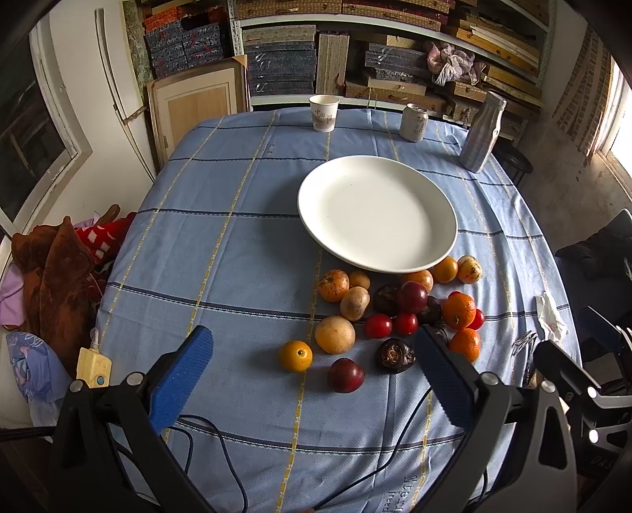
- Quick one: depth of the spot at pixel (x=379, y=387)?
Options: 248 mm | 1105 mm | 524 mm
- 248 mm
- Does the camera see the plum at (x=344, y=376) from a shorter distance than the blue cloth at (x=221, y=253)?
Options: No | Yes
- Yes
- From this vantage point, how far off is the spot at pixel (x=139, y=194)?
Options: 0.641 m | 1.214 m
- 1.214 m
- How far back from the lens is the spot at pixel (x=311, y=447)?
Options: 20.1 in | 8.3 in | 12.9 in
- 8.3 in
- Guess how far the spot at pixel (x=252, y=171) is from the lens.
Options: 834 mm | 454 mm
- 454 mm
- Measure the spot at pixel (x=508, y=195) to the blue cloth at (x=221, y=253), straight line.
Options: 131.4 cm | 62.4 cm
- 62.4 cm
